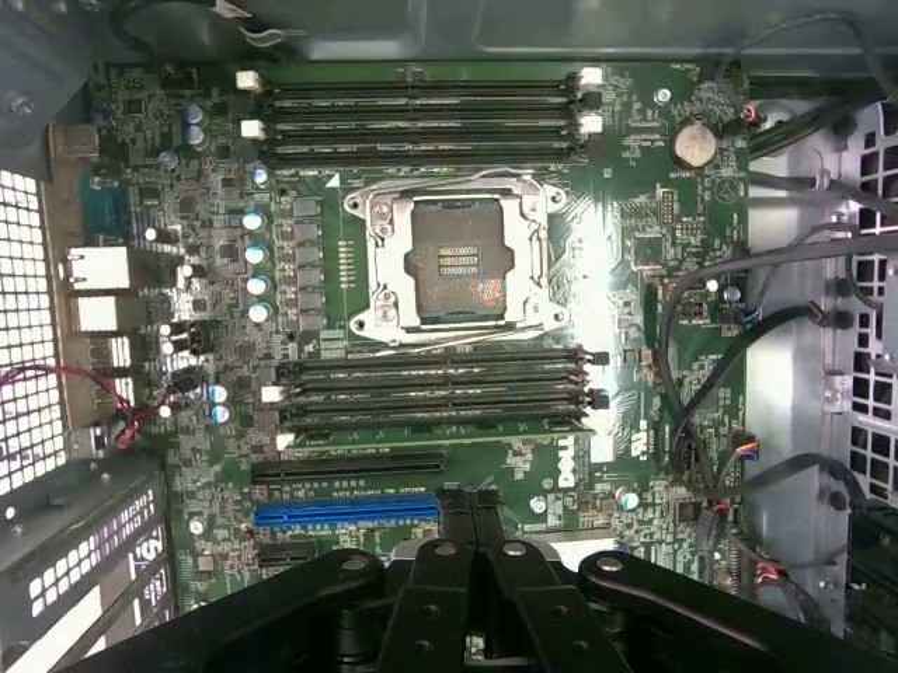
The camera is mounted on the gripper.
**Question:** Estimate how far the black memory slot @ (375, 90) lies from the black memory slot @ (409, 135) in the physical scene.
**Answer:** 2.5 cm

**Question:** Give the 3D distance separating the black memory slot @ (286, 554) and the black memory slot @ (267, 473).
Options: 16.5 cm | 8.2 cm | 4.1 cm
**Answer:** 4.1 cm

